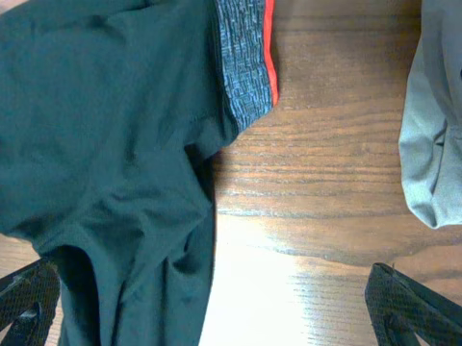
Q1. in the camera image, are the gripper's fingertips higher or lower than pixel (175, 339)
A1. The gripper's fingertips are higher in the camera image.

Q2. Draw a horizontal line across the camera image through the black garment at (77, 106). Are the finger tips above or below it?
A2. In the camera image, the finger tips are below the black garment at (77, 106).

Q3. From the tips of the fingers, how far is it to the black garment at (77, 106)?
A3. 254 mm away.

